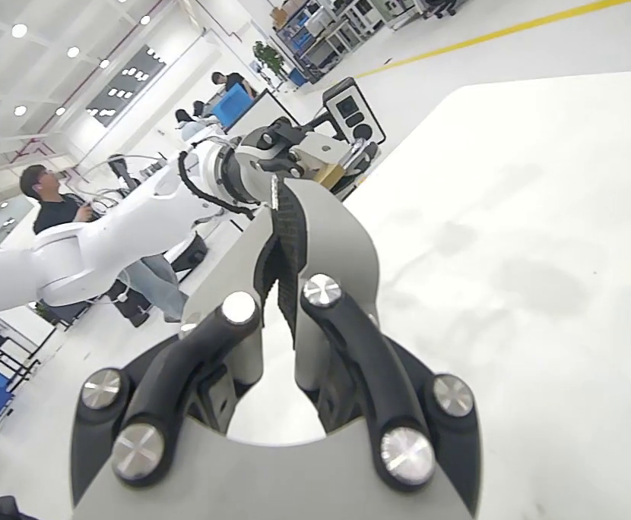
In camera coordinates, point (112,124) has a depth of 5.94 m.
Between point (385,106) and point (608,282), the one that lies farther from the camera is point (385,106).
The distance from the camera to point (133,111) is 5.95 m.
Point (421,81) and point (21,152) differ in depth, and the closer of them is point (421,81).
